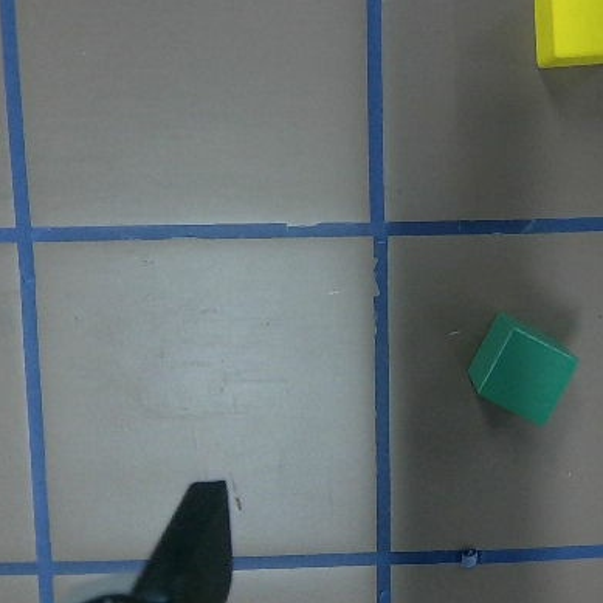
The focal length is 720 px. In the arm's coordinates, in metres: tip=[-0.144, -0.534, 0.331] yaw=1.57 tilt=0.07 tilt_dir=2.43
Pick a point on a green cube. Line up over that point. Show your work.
Green cube: at (523, 369)
Spot straight below the gripper: (387, 289)
Offset right in the image ~ 0.083 m
Offset up in the image ~ -0.047 m
Image right, in the arm's axes = (cos(yaw), sin(yaw)) = (cos(1.57), sin(1.57)) = (0.001, 1.000)
Image up, in the arm's axes = (-sin(yaw), cos(yaw)) = (-1.000, 0.001)
Move = offset right * image right + offset up * image up = 0.083 * (0.001, 1.000) + (-0.047) * (-1.000, 0.001) = (0.047, 0.083) m
New position = tip + move = (-0.144, -0.534) + (0.047, 0.083) = (-0.097, -0.451) m
Distance to move = sqrt(0.047**2 + 0.083**2) = 0.095 m
Lined up already (within 0.02 m)? 0.095 >= 0.02, so no
